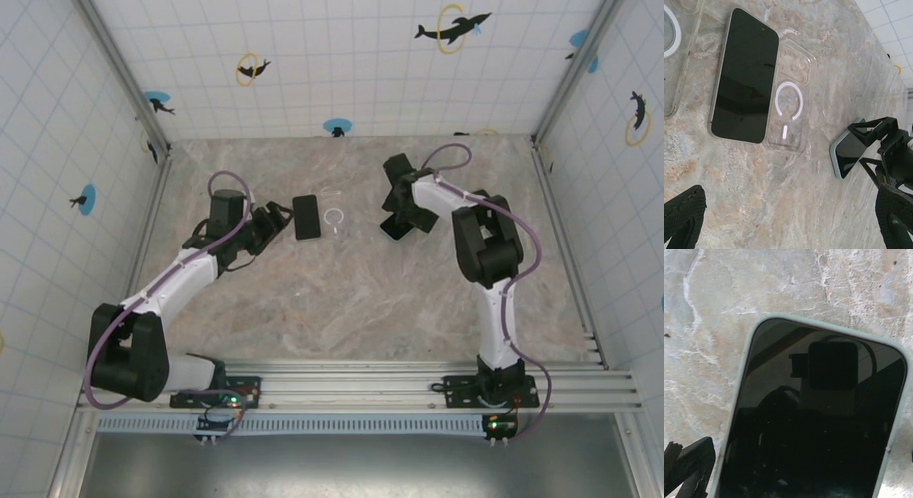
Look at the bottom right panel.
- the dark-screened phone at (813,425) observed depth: 9.8 centimetres
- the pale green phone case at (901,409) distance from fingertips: 4.5 centimetres
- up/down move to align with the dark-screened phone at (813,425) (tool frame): 0.8 centimetres up
